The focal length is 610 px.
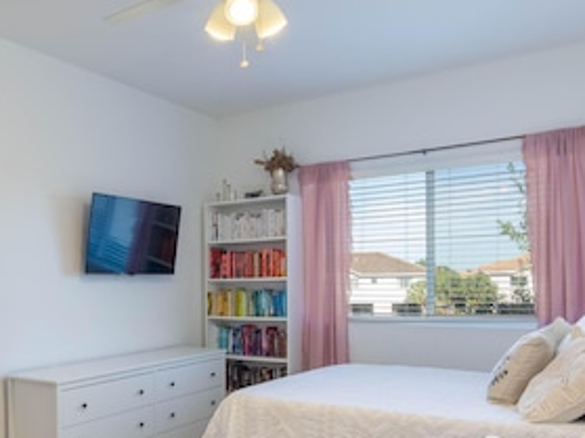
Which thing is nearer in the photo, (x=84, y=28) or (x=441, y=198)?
(x=84, y=28)

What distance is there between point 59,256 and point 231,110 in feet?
6.75

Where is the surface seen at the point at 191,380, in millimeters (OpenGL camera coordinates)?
(-712, -1135, -4107)

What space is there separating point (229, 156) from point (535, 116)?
90.4 inches

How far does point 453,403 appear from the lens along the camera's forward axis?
2740mm

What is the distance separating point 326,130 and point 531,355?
2.59 meters

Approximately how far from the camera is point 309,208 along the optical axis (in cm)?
482

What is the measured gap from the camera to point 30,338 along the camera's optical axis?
343cm

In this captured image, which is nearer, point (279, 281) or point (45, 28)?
point (45, 28)

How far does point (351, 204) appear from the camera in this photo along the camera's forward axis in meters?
4.78

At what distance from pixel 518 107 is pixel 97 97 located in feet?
9.05

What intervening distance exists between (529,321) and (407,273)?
84 cm

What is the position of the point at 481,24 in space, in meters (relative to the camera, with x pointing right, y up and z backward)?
(0.99, 1.04, -3.74)

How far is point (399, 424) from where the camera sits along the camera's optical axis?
2.50 m

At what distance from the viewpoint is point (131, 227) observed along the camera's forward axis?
13.8 feet

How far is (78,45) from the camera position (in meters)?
3.61

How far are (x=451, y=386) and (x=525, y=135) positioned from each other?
1.85m

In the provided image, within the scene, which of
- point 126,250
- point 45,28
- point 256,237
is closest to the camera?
point 45,28

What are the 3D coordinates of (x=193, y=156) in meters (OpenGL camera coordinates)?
(-0.85, 0.51, -5.11)

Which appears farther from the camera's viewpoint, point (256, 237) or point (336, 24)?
point (256, 237)

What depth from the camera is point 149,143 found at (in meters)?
4.61

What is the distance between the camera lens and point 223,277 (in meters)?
5.00

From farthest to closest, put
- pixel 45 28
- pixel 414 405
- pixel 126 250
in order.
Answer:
pixel 126 250, pixel 45 28, pixel 414 405
